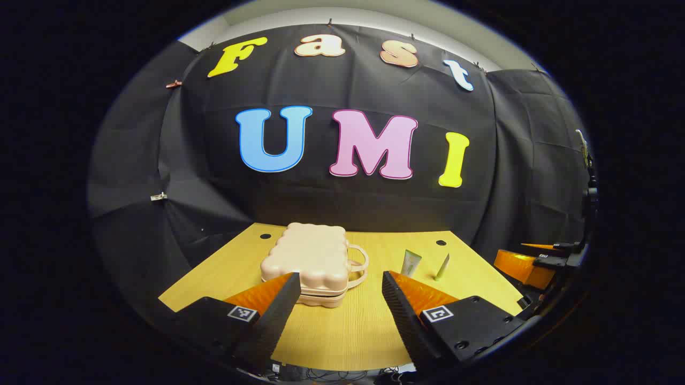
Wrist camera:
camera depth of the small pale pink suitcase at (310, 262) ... 34.5 cm.
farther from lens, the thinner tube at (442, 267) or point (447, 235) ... Point (447, 235).
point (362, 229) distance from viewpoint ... 81.9 cm.
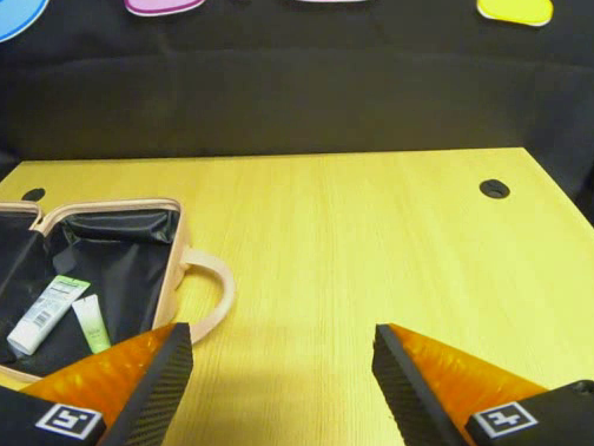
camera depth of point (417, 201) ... 59.6 cm.
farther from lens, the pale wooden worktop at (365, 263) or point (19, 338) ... The pale wooden worktop at (365, 263).
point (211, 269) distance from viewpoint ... 44.3 cm.
